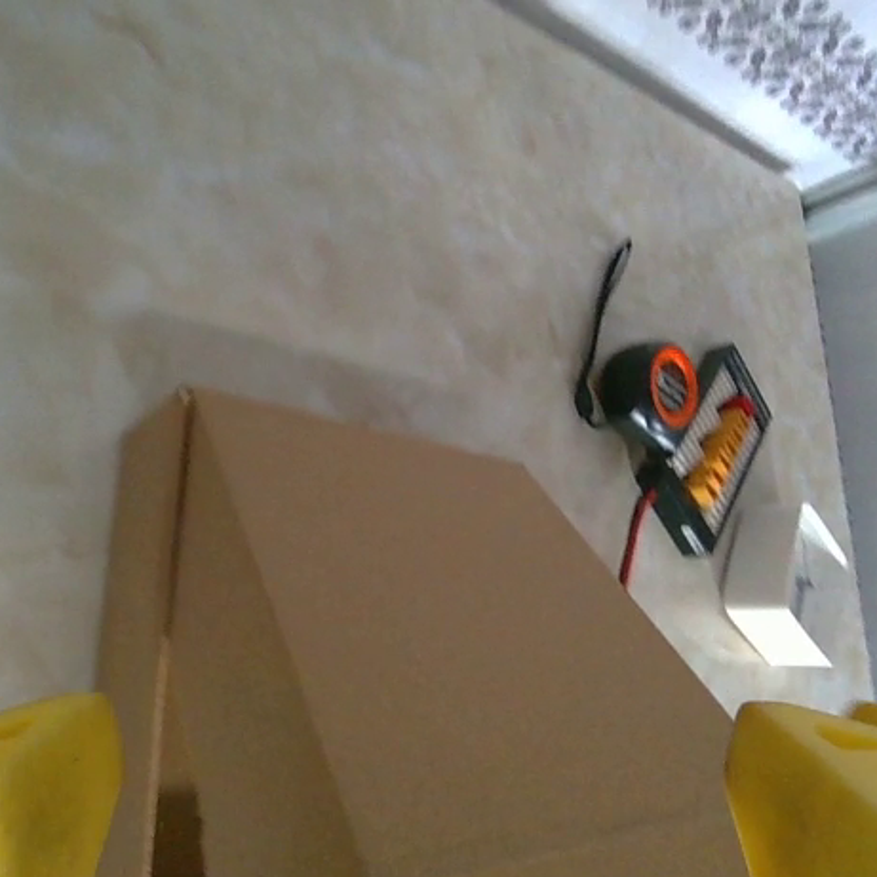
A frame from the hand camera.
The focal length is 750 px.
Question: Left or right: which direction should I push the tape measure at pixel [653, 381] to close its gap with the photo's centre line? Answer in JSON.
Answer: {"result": "left"}

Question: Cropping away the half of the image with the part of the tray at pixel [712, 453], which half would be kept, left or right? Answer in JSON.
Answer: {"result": "left"}

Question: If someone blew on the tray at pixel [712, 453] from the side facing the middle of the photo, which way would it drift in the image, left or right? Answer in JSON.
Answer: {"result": "right"}

